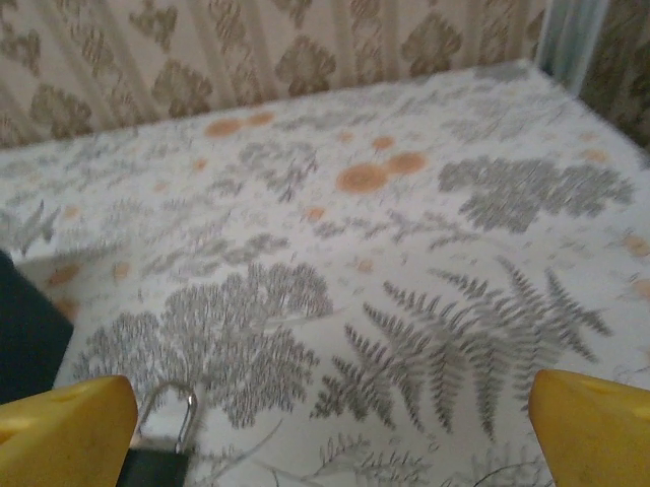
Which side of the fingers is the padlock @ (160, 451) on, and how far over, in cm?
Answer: Estimate: 7.7 centimetres left.
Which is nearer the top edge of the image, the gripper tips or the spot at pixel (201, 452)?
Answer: The gripper tips are nearer the top of the image than the spot at pixel (201, 452).
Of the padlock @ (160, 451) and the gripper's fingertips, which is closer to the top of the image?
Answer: The gripper's fingertips are nearer the top of the image than the padlock @ (160, 451).
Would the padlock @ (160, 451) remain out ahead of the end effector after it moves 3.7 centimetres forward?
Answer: Yes.
